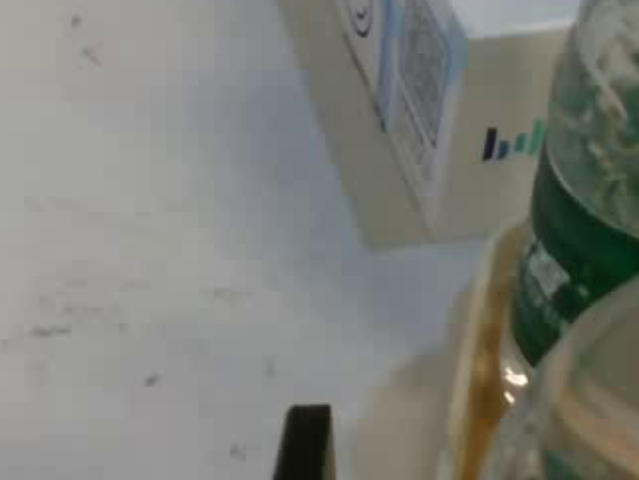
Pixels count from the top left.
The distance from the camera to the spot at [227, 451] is 32.3 centimetres.
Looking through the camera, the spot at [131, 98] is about 41.3 centimetres away.
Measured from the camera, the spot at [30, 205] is 38.0 centimetres away.
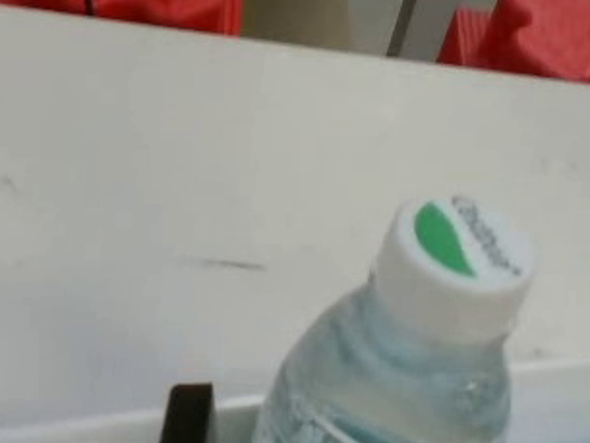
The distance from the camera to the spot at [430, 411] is 26.1 centimetres.
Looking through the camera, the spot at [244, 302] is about 47.9 centimetres away.
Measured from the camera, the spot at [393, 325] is 25.5 centimetres away.
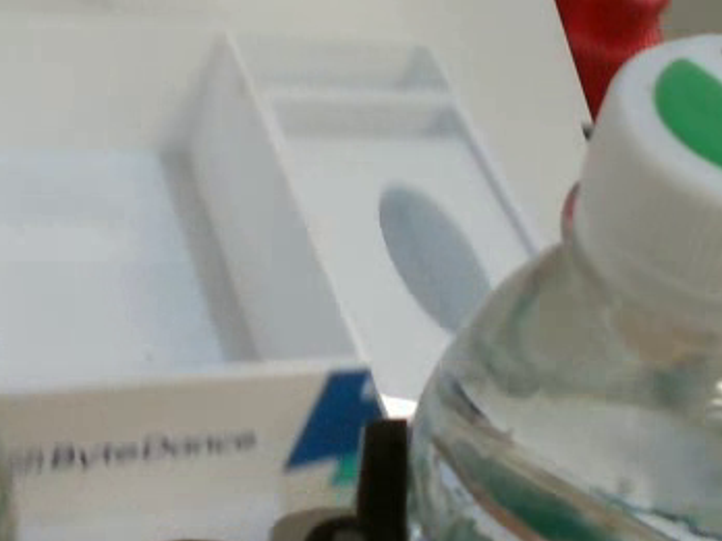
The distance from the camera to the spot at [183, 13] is 69.0 centimetres.
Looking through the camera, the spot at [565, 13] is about 98.1 centimetres away.
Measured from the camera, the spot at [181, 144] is 60.6 centimetres away.
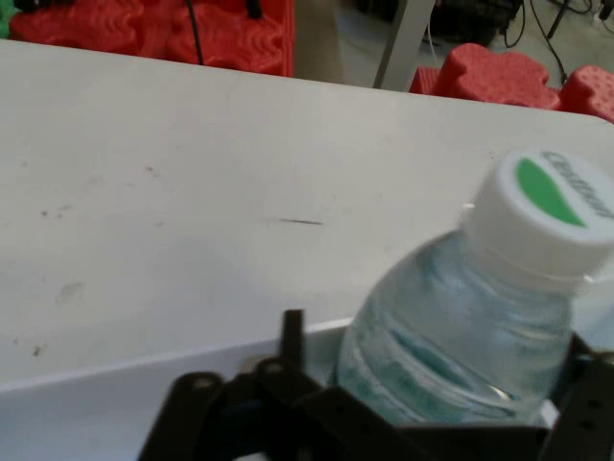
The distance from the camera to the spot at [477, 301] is 14.1 centimetres.
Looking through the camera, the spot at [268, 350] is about 21.4 centimetres away.
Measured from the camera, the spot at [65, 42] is 56.3 centimetres away.
